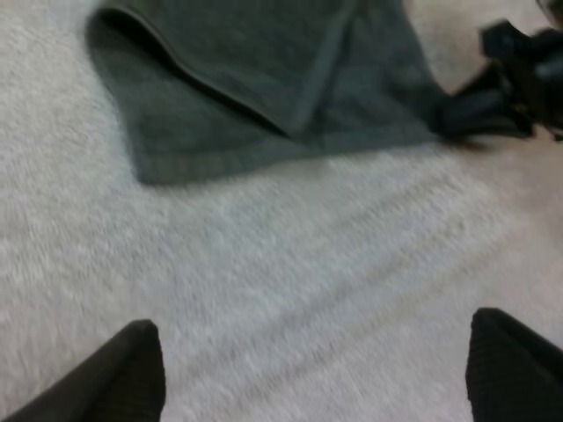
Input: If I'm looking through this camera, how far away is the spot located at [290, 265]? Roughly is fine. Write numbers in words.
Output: Three hundred forty-five millimetres.
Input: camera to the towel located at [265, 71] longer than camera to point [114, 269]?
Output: Yes.
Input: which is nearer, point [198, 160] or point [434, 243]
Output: Point [198, 160].
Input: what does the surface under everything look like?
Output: it's a plain, light greyish surface with a slightly mottled look.
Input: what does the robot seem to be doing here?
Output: it seems to be handling or folding a piece of dark cloth.
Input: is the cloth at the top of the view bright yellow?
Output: no, the cloth is a dark greyish green.
